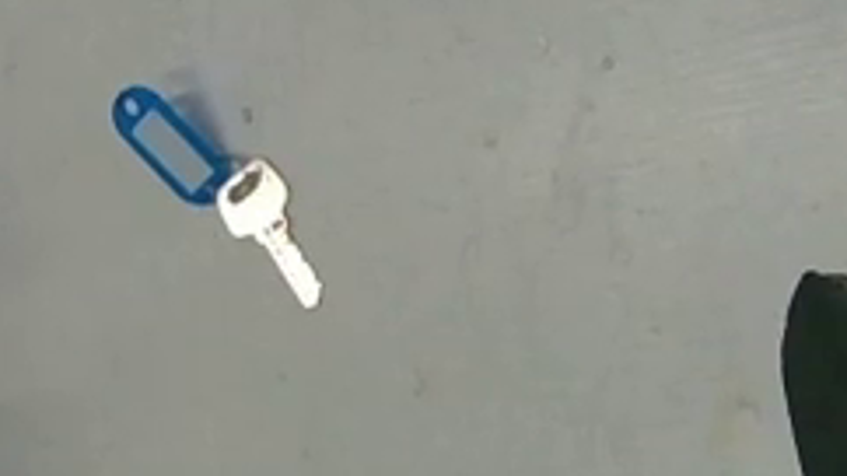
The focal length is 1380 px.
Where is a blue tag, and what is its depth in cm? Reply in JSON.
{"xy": [194, 169], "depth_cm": 47.1}
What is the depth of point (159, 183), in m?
0.481
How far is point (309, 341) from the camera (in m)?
0.444
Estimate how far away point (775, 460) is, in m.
0.362
